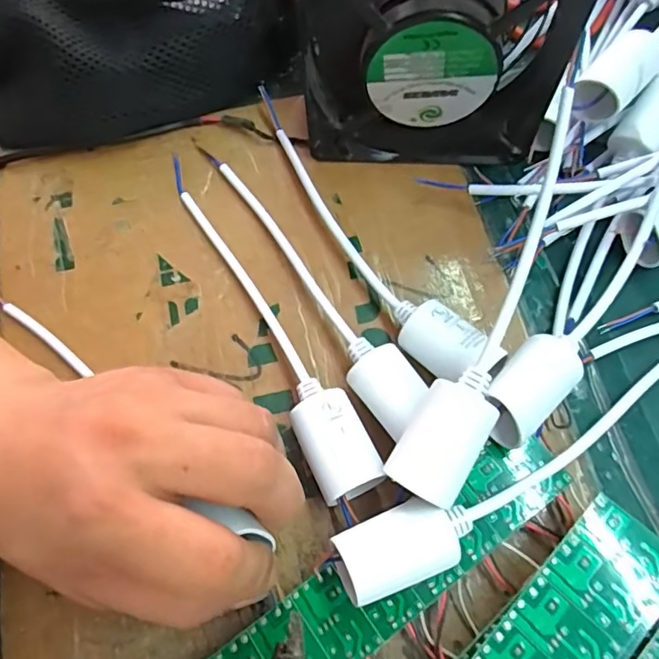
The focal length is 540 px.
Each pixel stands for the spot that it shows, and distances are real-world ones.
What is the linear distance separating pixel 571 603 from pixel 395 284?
158 mm

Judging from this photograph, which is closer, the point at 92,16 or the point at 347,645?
the point at 347,645

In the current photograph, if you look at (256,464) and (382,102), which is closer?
(256,464)

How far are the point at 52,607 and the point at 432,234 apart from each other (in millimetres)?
249

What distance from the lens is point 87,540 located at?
162 millimetres

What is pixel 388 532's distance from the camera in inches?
7.91

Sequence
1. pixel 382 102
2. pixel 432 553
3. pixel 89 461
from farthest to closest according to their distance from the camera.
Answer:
pixel 382 102 → pixel 432 553 → pixel 89 461

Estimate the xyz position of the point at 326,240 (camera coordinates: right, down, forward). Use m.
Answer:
(-0.001, -0.048, 0.290)

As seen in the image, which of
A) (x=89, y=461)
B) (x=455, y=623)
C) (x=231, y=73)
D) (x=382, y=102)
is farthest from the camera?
(x=231, y=73)

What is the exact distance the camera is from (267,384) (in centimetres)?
26.1

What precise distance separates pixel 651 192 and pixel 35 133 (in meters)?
0.335

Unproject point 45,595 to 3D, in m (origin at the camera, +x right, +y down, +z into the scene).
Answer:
(-0.120, 0.113, 0.228)

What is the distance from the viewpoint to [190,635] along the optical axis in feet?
0.730

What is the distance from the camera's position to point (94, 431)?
0.176m

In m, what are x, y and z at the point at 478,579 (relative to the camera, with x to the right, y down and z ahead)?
(0.063, 0.106, 0.229)

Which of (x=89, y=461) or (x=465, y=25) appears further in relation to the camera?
(x=465, y=25)

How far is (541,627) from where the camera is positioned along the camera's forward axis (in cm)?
19.6

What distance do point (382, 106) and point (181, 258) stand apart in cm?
13.0

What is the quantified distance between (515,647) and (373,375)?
0.114 metres

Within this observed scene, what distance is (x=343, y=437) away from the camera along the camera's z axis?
224 millimetres

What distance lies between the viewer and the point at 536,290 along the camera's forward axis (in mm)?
280

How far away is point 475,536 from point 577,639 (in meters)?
0.048

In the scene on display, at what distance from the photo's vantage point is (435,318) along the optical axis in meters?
0.242
